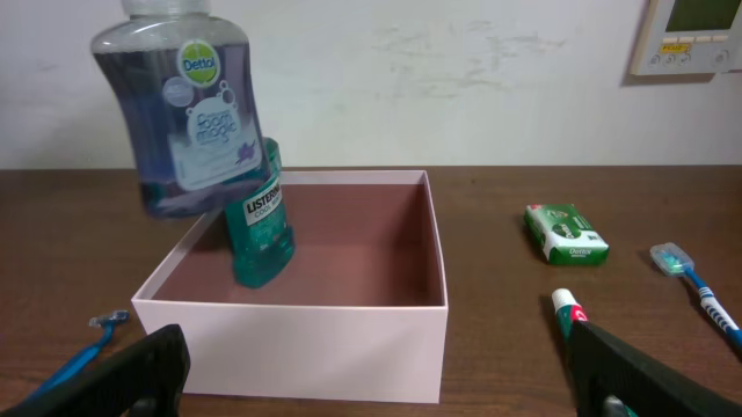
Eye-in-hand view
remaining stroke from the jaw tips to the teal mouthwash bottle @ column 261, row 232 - 24 centimetres
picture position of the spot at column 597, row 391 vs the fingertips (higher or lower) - Lower
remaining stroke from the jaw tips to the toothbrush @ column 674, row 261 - 24 centimetres
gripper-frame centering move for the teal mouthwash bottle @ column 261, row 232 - 10 centimetres to the left, 10 centimetres down
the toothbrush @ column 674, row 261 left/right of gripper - Right
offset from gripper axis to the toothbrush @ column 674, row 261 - 30 centimetres to the right, 13 centimetres down
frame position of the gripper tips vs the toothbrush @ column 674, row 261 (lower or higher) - Lower
